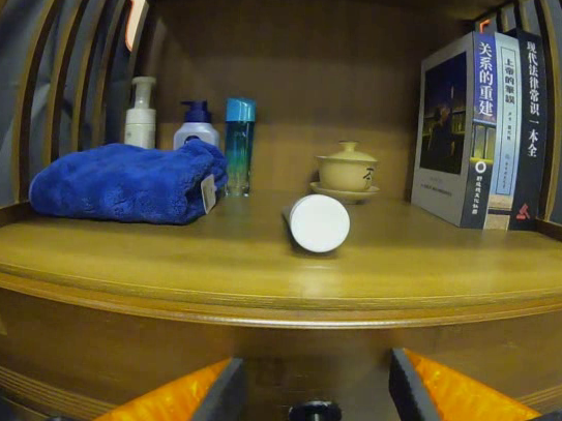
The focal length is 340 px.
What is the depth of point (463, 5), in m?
0.40
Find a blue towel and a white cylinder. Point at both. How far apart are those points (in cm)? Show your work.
Blue towel: pixel (114, 181), depth ≈ 26.1 cm
White cylinder: pixel (317, 217), depth ≈ 22.1 cm
Difference in the image plane ≈ 18.3 cm
Depth difference = 26.1 - 22.1 = 4.0 cm
Straight-line distance = sqrt(difference in the image plane^2 + depth difference^2) = sqrt(18.3^2 + 4.0^2) = 18.7 cm
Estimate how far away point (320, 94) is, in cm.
49.7
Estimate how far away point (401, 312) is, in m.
0.15
